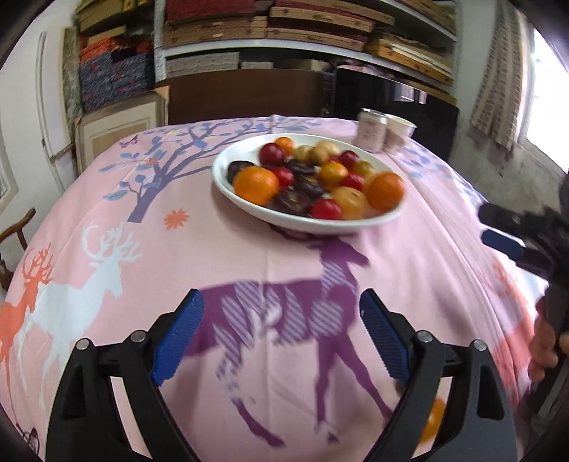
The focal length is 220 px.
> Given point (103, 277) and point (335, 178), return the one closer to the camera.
point (103, 277)
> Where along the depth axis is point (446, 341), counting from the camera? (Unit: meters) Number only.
0.136
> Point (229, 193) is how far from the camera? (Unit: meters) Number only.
0.207
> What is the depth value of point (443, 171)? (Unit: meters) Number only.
0.374
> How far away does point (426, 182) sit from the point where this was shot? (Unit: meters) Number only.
0.339
